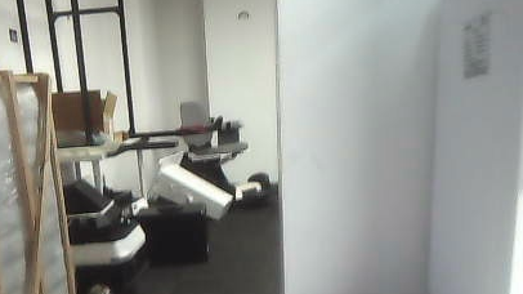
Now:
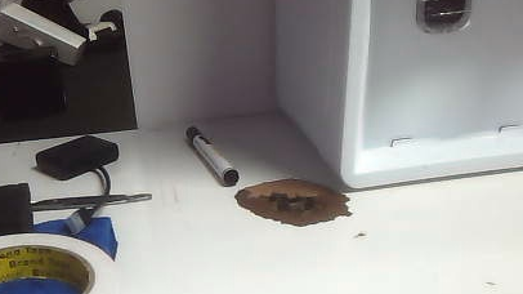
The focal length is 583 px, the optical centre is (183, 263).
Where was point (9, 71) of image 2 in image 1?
[162, 223]
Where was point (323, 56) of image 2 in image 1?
[483, 265]
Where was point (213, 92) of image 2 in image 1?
[362, 278]
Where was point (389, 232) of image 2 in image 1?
out of view
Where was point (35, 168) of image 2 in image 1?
out of view
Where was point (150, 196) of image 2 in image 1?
out of view
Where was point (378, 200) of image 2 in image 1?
out of view
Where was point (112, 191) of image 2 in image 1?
out of view
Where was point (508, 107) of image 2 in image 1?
out of view
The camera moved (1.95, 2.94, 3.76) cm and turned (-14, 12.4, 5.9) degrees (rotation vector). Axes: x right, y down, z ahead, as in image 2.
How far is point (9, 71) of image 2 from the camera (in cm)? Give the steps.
Same point in image 1: (162, 223)
Lens distortion: small
Corrected for the turn = (162, 223) rotated by (14, -12.4, -5.9) degrees = (16, 80)
Parallax in y = 80 - 71 = 9 px, too small to triangulate
Depth: about 314.4 cm
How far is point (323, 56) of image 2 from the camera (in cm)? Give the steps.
Same point in image 1: (483, 265)
Lens distortion: small
Corrected for the turn = (483, 265) rotated by (14, -12.4, -5.9) degrees = (336, 102)
Parallax in y = 102 - 56 = 46 px
Pixels from centre = 102 - 263 = -161 px
Depth = (focal length * move down - pixels from centre * move ahead) / parallax = (583 * 2.94 - (-161) * 3.76) / 46 = (1714.02 - (-605.36)) / 46 = 2319.38 / 46 = 50.4 cm
